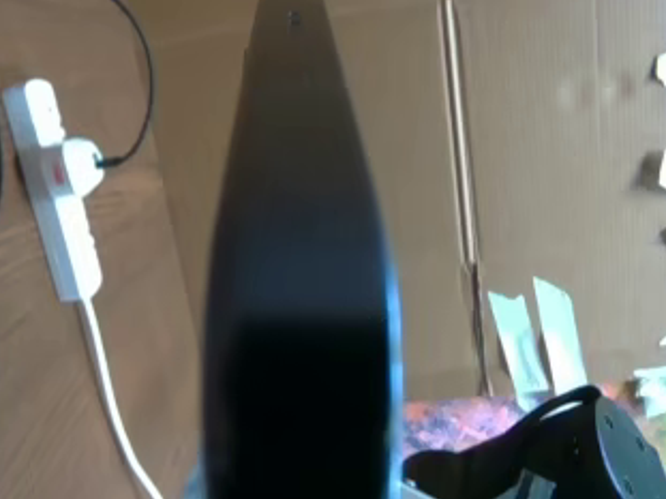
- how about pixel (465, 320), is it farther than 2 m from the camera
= no
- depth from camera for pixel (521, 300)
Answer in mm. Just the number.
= 1027
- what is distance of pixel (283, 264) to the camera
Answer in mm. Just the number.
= 56
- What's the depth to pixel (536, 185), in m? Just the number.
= 0.983
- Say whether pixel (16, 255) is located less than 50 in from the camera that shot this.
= yes
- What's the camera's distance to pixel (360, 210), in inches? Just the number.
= 2.4
